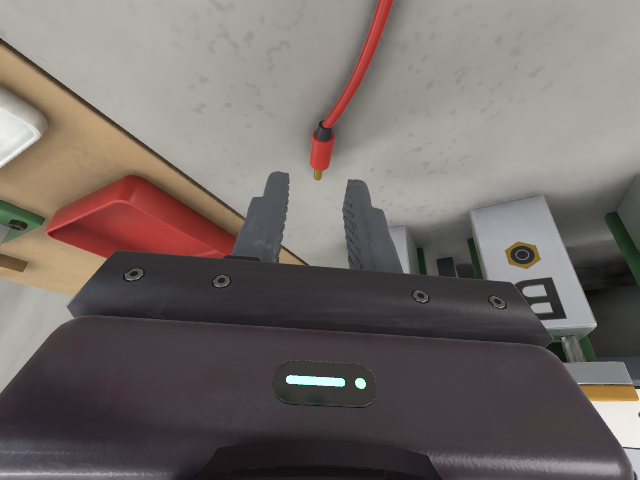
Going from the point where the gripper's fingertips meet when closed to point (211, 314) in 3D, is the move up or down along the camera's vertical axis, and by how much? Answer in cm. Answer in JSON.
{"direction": "down", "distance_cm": 4.3}

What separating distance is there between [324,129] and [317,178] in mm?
45

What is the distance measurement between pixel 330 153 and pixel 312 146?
0.49 inches

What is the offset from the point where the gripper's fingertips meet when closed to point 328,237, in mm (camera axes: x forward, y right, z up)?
(145, 11, -24)

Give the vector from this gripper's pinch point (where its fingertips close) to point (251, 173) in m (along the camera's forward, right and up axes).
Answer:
(0.060, -0.051, 0.024)

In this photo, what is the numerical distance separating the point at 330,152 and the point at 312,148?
1.2 cm

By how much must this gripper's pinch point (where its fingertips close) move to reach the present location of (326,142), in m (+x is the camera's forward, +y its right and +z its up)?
(0.014, 0.006, 0.032)

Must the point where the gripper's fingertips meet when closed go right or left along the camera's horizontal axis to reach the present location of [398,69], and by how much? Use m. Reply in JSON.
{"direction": "right", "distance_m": 0.042}

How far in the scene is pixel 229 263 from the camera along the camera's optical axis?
0.250ft

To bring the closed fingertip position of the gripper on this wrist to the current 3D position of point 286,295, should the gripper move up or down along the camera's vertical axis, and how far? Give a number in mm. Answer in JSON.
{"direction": "down", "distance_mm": 40}

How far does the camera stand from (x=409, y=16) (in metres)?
0.127

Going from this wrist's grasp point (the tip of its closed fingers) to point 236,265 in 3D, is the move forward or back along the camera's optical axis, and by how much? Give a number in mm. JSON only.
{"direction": "back", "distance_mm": 86}

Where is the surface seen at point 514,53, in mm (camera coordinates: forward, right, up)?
(139, 94, 90)

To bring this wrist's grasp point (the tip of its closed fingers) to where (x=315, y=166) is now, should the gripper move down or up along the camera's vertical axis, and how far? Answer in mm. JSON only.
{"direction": "up", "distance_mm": 22}

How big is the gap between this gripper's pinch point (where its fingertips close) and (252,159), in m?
0.073

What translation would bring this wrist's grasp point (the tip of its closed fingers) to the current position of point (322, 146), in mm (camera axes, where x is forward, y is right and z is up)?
(15, 3, 30)

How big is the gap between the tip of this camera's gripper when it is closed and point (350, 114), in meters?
0.053

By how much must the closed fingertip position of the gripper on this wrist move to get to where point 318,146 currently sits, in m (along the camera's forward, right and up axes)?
(0.016, 0.001, 0.031)

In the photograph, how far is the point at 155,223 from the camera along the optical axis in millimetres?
285

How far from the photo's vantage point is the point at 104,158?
21.2 centimetres
